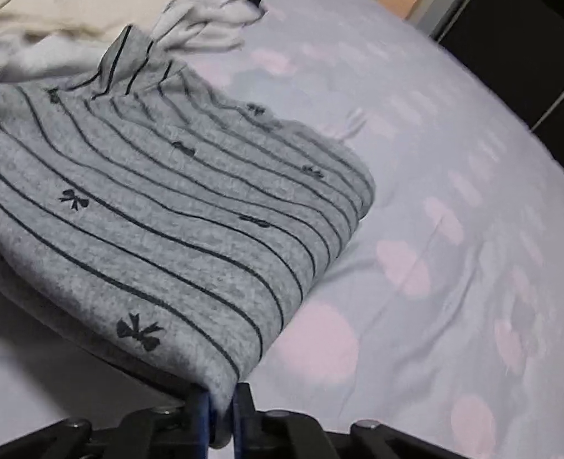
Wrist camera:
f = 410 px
I want to know how far the spot at pixel column 461, row 30 is from the camera. Measure in millimetres. No need to be exact.
Roughly 2052 mm.
Depth reading at the spot at pixel column 158, row 423 in millimetres? No need to be exact.
Approximately 82 mm.
Range to the spot at pixel column 386, row 64 in millimetres? No need to be exact.
Looks like 826 mm.
In this picture, how far from the camera is the spot at pixel column 149, row 340 in millimetres? No need to be exact.
The camera is 128 mm from the spot at pixel column 149, row 340.
Would you say the spot at pixel column 412, row 447 sits under 100 mm away from the camera?
Yes
Give me the range from the camera to the spot at pixel column 71, row 278. Measure in millimetres. No need to be exact.
139 mm.
If I'm looking through this camera, how far away is the spot at pixel column 439, row 31 in millimetres? No need to be exact.
The spot at pixel column 439, row 31 sits about 2128 mm away.
Quick check: how far is the spot at pixel column 158, row 423 from the spot at pixel column 461, row 30 in millimetres? No need to be exact.
It comes to 2561 mm.
